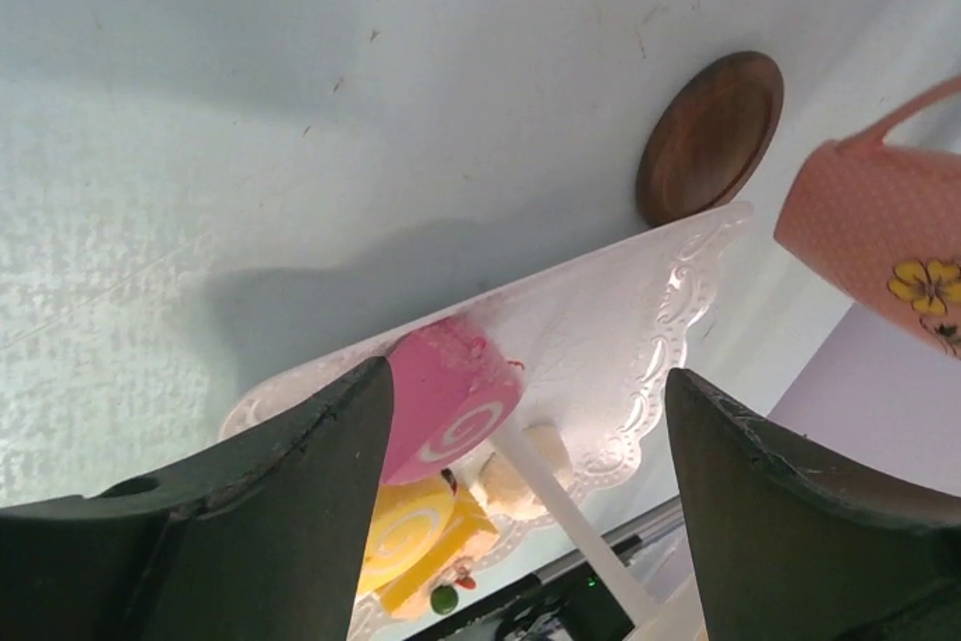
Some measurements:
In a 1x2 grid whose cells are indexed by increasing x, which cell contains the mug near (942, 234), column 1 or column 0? Column 1
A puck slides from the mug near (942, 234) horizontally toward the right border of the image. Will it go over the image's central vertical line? No
